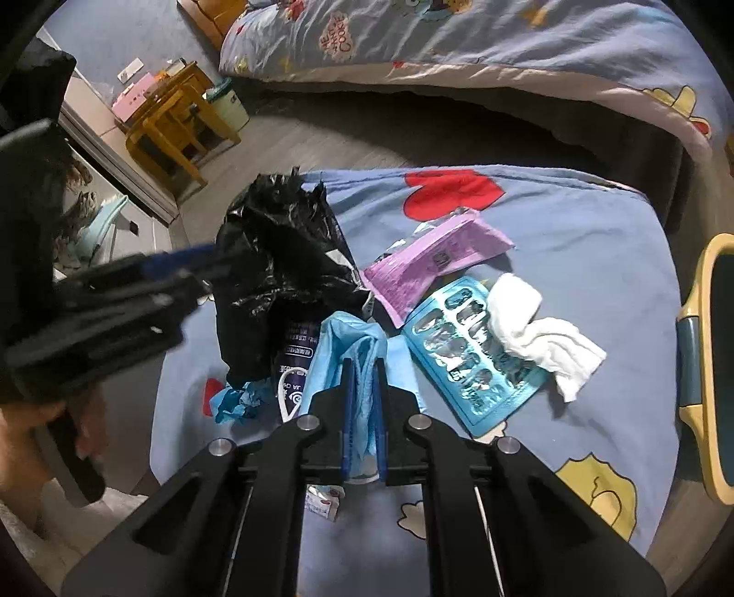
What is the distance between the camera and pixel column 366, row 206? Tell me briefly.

About 0.253m from the camera.

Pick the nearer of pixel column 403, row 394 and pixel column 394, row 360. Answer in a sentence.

Pixel column 403, row 394 is in front.

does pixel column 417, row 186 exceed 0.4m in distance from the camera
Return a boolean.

False

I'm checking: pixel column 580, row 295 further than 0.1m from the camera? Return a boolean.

True

